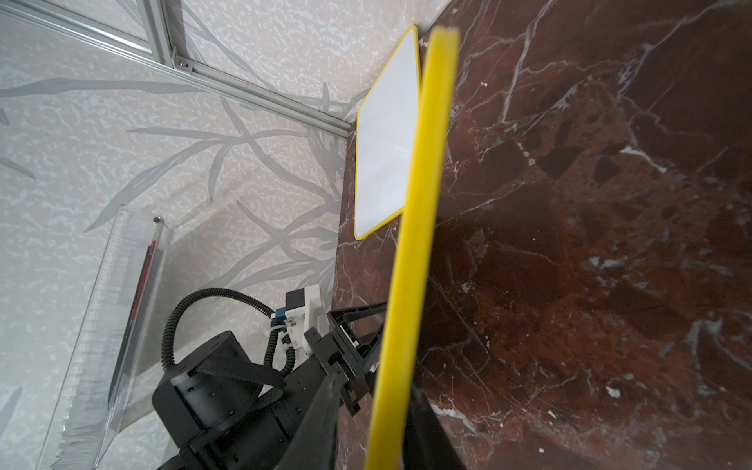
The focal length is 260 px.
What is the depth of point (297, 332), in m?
0.32
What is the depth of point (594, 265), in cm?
17.3
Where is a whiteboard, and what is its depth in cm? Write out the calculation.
Position in the image: (387, 114)
Endpoints: (371, 232), (396, 47)
Span in the image = √((396 − 371)² + (232 − 47)²) = 187 px
Actual span ≈ 31.2 cm
Depth = focal length × actual span ÷ span in the image = 260 × 31.2 ÷ 187 = 43.4 cm
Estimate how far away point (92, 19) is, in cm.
47.7
